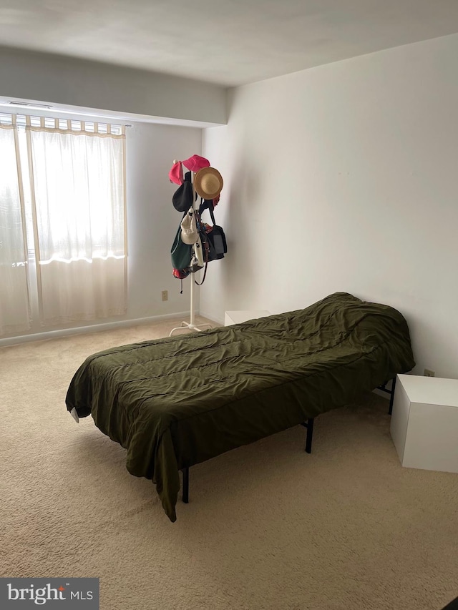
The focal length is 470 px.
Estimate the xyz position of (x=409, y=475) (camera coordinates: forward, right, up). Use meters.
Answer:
(2.57, 0.99, -0.94)

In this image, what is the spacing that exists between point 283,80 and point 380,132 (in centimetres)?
113

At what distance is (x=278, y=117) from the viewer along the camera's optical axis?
406 cm

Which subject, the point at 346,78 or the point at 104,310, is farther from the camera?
the point at 104,310

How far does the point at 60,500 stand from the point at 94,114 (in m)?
3.34

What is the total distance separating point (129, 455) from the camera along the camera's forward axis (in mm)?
2236

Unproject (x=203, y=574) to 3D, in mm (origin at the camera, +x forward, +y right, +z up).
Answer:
(1882, -102, -1085)

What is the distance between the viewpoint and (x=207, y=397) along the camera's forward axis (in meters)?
2.31

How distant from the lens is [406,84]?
307 centimetres

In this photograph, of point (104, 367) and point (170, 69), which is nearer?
point (104, 367)

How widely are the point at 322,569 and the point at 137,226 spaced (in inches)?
148

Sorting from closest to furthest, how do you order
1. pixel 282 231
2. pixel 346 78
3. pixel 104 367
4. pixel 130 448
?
pixel 130 448
pixel 104 367
pixel 346 78
pixel 282 231

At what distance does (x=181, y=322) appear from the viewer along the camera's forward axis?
16.8ft

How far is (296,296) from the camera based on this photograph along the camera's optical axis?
13.5 ft

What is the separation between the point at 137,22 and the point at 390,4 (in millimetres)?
1365

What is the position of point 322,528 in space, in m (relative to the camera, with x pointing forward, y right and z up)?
(2.15, 0.43, -1.03)

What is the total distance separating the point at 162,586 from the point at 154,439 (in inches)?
23.2

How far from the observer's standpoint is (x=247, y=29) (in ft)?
8.99

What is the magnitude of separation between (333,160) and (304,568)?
2835 mm

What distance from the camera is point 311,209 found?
12.7ft

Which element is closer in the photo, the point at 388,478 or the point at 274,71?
the point at 388,478

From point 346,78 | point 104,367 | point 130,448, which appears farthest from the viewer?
point 346,78

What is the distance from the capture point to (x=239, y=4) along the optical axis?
237 centimetres
